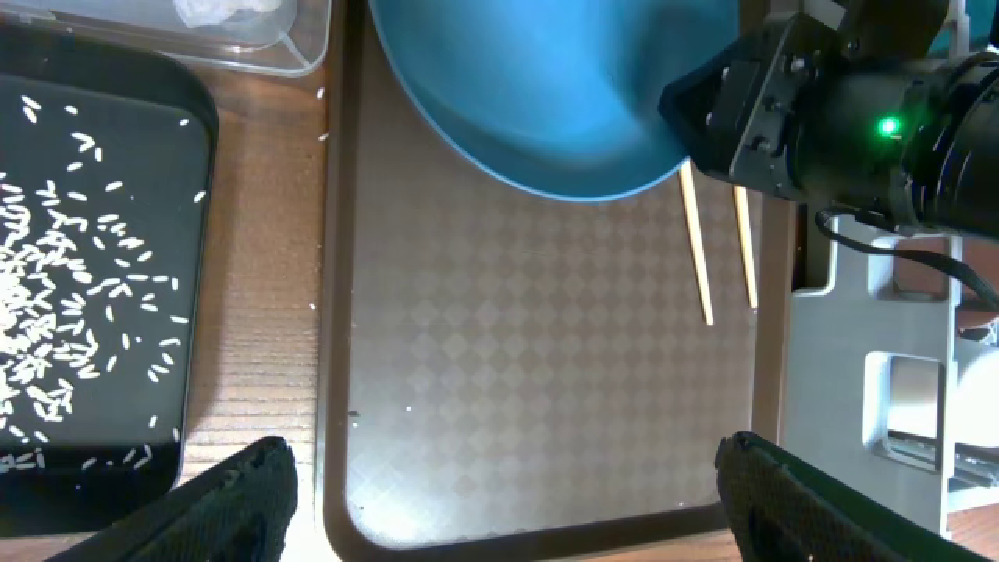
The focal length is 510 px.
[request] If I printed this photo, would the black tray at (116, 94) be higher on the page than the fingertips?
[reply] Yes.
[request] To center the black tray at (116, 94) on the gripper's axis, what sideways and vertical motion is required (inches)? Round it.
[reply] 7 in to the left / 2 in up.
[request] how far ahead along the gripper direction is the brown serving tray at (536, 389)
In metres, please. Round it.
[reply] Approx. 0.17 m.
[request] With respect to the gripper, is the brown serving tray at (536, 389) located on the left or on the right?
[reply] Right.
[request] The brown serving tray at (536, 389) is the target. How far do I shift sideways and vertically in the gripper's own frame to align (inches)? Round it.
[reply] 1 in to the right / 5 in down.
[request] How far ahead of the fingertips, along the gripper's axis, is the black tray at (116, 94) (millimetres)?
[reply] Approx. 163 mm.
